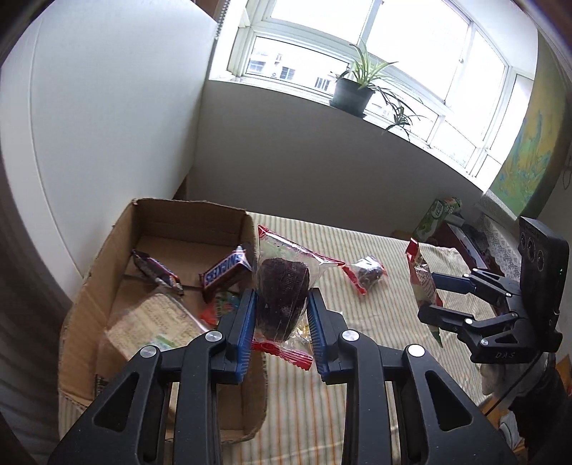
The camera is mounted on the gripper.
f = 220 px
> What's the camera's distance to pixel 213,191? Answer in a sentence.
Relative to the camera, pixel 213,191 sits at a depth of 80.5 cm.
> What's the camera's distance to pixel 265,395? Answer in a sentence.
Relative to the camera, pixel 265,395 sits at a depth of 12.8 cm.
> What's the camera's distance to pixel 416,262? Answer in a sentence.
Relative to the camera, pixel 416,262 sits at a depth of 17.7 cm.
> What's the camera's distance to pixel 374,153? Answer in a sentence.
Relative to the camera, pixel 374,153 sits at a depth of 74.2 cm.
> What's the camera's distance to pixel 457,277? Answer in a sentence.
Relative to the camera, pixel 457,277 sits at a depth of 18.5 cm.
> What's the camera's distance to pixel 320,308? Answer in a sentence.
Relative to the camera, pixel 320,308 sits at a depth of 9.7 cm.
